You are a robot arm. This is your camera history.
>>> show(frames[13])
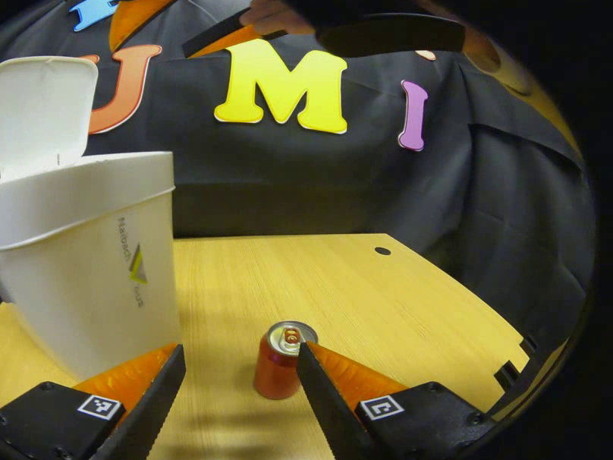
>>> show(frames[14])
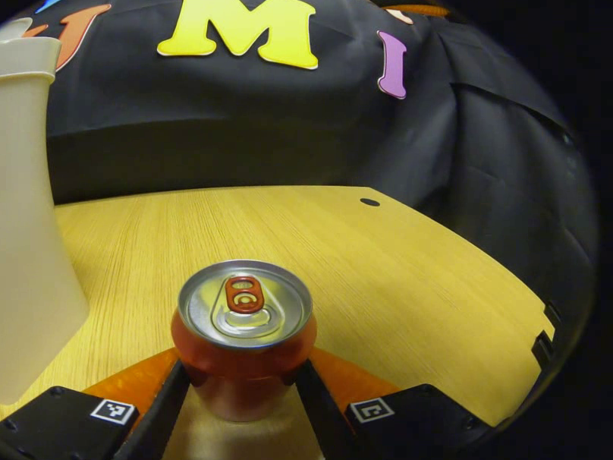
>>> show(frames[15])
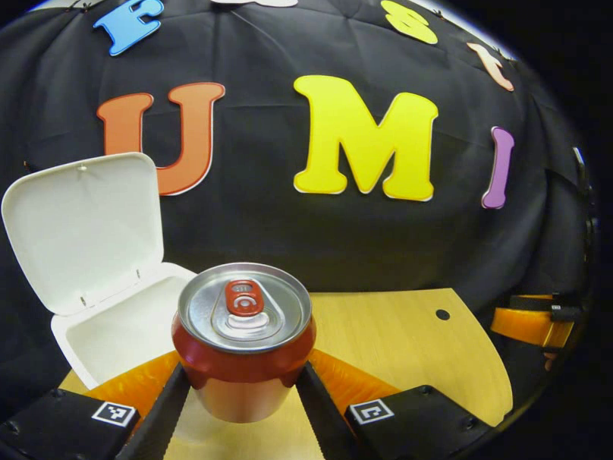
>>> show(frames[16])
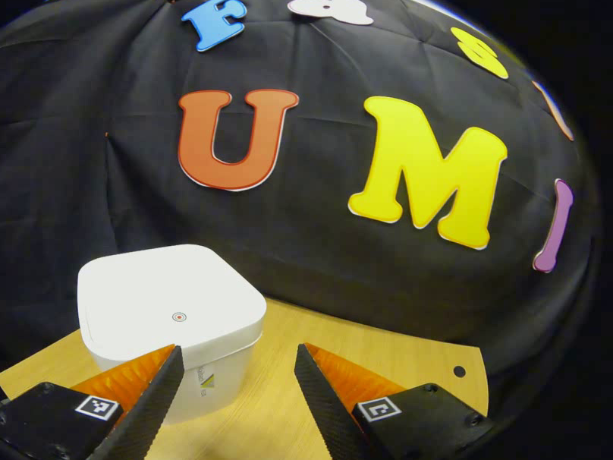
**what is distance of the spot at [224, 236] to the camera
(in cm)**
56.0cm

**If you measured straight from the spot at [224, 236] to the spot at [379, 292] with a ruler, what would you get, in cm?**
40.3cm

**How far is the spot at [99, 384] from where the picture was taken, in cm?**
5.5cm

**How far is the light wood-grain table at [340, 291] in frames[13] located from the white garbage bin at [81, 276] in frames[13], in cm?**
44.8cm

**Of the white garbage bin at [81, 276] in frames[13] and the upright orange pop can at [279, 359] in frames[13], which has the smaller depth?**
the white garbage bin

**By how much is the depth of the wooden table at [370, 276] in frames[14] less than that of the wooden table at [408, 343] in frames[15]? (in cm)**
21.5cm

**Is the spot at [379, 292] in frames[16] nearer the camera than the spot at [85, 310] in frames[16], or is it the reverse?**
the spot at [85, 310] in frames[16]

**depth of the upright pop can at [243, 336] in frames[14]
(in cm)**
7.8cm

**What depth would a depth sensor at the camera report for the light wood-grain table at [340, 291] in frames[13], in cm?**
48.1cm

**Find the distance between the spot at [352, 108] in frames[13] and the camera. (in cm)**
59.8cm

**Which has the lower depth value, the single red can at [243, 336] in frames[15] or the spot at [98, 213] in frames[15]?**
the single red can at [243, 336] in frames[15]

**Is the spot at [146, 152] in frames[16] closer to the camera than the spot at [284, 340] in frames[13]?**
nope

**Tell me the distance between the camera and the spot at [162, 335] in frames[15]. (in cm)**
29.8cm

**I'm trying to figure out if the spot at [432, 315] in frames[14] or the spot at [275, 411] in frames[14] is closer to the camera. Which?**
the spot at [275, 411] in frames[14]

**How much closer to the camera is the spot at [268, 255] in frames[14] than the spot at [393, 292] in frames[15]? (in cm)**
41.8cm

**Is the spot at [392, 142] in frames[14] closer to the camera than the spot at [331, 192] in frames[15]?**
nope

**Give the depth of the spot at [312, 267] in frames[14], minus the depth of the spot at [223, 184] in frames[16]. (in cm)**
-22.9cm

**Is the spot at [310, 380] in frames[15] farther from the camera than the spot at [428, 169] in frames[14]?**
nope

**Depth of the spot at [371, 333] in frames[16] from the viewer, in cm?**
58.5cm

